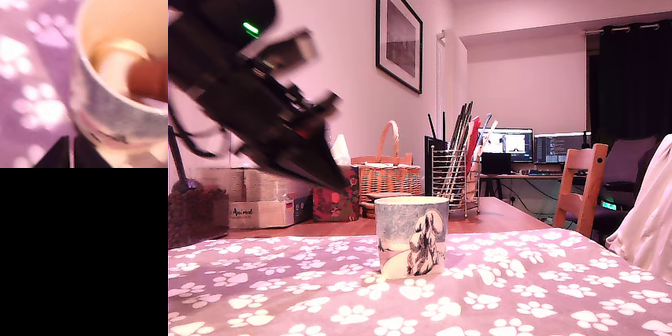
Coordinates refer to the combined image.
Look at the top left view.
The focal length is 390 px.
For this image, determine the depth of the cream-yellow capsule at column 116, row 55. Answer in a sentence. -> The camera is 24 centimeters from the cream-yellow capsule at column 116, row 55.
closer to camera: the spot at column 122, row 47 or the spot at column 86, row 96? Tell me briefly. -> Closer: the spot at column 86, row 96
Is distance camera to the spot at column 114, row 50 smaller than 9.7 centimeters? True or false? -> False.
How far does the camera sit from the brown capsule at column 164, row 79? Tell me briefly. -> Estimated at 22 centimeters.
